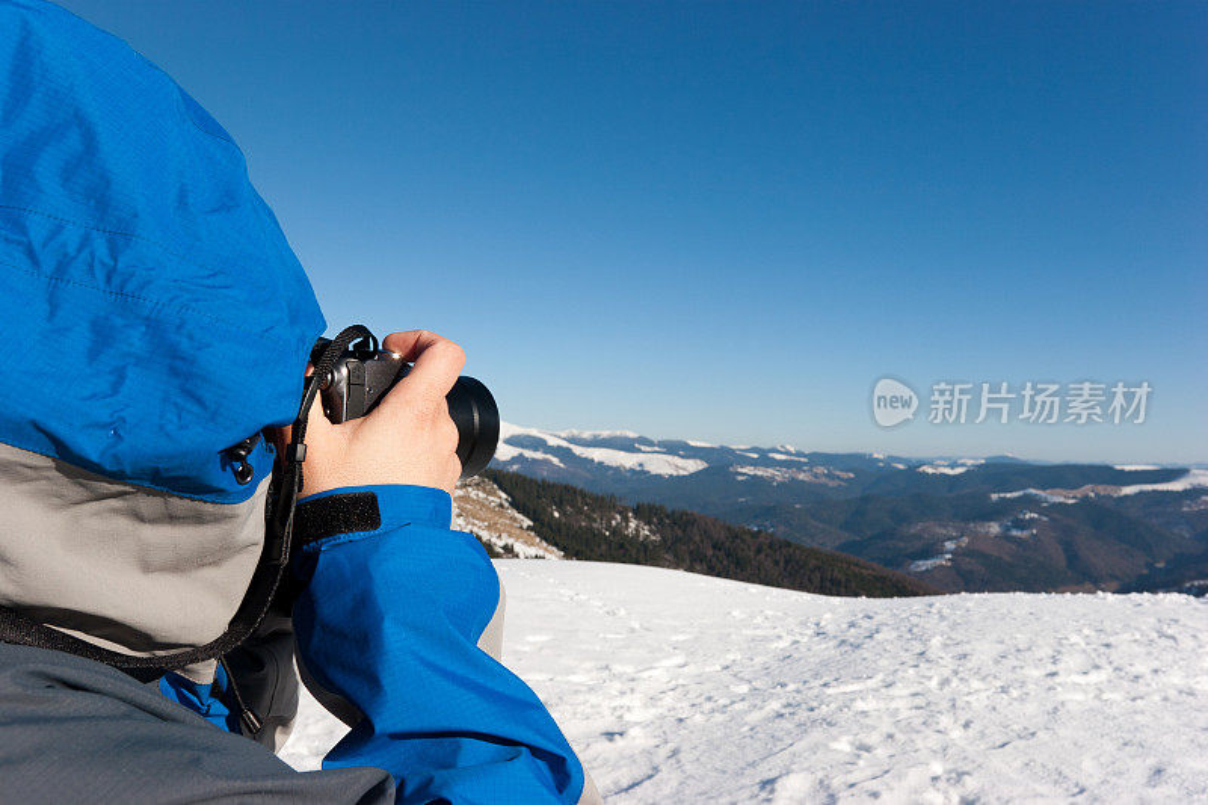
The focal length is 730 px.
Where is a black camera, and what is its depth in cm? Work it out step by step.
Location: (382, 375)
Edge pixels: (311, 360), (499, 435)
Span in pixels = √((499 − 311)² + (435 − 360)²) = 202 px
Real span ≈ 12.9 cm
Distance from the camera = focal length × real span / span in pixels = 730 × 12.9 / 202 = 46.6 cm
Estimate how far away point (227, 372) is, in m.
0.313
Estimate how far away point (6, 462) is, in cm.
28.6
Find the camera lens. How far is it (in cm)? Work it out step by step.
Location: (474, 423)
Edge pixels: (468, 378), (479, 471)
Span in pixels = √((479 − 468)² + (471 − 378)²) = 94 px
Real span ≈ 7.1 cm
Distance from the camera = focal length × real span / span in pixels = 730 × 7.1 / 94 = 55.1 cm
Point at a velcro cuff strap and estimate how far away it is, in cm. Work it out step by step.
Location: (335, 517)
Edge pixels: (293, 524), (378, 508)
Span in pixels = √((378 − 293)² + (524 − 508)²) = 86 px
Real span ≈ 4.6 cm
Distance from the camera = focal length × real span / span in pixels = 730 × 4.6 / 86 = 39.0 cm
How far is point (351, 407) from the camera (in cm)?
43.2
